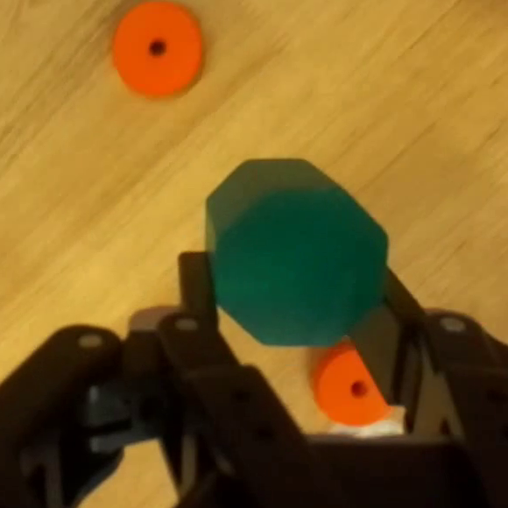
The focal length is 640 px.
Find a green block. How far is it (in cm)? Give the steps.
Position in the image: (297, 244)
Edges: (229, 314), (349, 194)
Apparent size = √((349 - 229)² + (314 - 194)²) = 170 px
Actual size ≈ 3.9 cm
Distance from the camera = focal length · actual size / apparent size = 640 · 3.9 / 170 = 14.7 cm
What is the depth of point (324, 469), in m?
0.08
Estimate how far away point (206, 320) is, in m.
0.13
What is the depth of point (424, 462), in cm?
9.1
